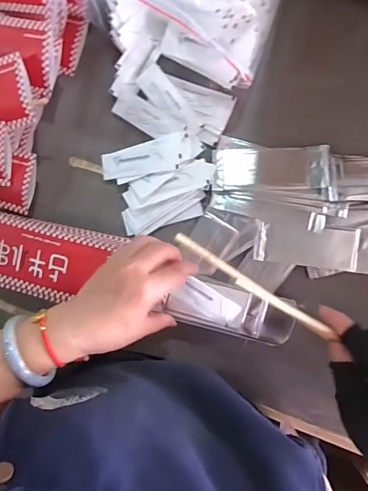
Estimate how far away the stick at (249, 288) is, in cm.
33.9
